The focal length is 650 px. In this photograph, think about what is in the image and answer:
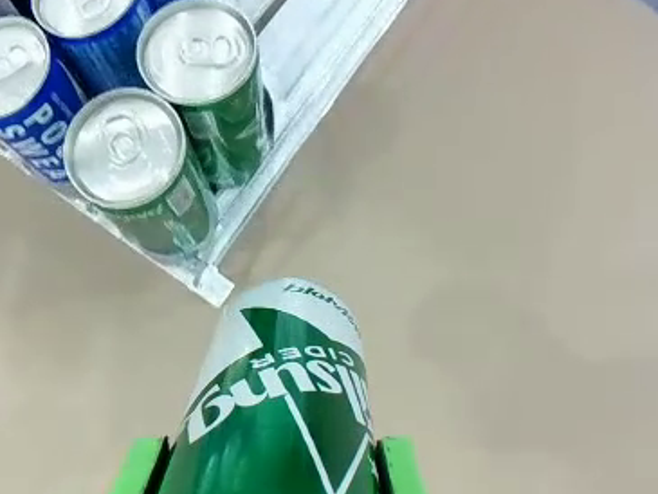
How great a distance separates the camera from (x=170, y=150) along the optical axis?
0.257m

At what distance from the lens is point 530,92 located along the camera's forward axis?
1.388 feet

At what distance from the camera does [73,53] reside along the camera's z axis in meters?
0.277

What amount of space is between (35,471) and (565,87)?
436 millimetres

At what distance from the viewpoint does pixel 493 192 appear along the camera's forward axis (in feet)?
1.339

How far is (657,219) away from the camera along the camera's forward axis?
0.412 m

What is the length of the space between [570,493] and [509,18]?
1.058 ft

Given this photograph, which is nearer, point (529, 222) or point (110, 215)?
point (110, 215)

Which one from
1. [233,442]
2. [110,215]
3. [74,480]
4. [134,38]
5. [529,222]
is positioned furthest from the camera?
[529,222]

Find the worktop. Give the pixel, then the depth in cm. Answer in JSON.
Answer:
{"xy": [547, 204], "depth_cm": 40.9}

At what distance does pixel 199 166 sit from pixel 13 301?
16.9 centimetres

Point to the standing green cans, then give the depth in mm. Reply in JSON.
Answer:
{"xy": [204, 71], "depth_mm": 265}

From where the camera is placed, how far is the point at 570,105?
42.3 cm

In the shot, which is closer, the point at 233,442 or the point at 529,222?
the point at 233,442

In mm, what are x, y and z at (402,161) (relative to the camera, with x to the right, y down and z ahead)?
(47, -54, 409)

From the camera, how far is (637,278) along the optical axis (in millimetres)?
404

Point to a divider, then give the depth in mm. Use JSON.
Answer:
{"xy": [318, 38], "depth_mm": 415}

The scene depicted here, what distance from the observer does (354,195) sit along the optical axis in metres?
0.403

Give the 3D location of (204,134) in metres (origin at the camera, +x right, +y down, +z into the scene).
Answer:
(-0.057, -0.053, 0.296)

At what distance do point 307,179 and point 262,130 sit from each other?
0.064m

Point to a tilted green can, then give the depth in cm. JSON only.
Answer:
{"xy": [278, 401], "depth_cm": 12.7}
